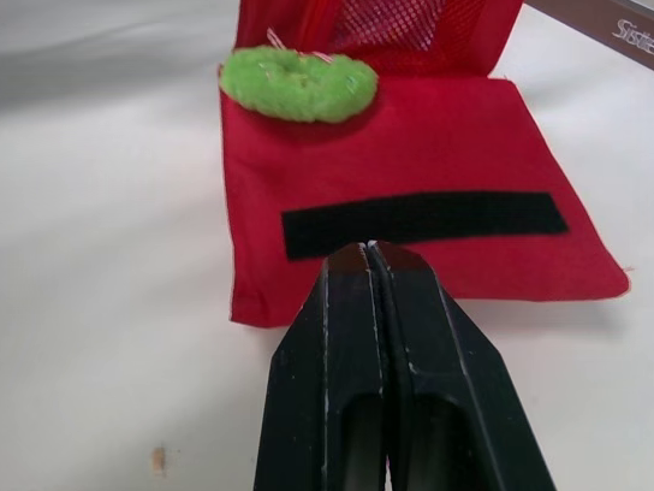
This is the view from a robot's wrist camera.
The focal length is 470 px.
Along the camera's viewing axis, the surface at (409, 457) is 63 millimeters out.
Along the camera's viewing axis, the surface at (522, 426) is 58 millimeters out.
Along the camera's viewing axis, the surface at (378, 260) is 82 millimeters out.
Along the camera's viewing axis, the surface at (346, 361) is 63 millimeters out.
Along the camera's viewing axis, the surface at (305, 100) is 227 millimeters out.
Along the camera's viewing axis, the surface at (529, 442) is 56 millimeters out.
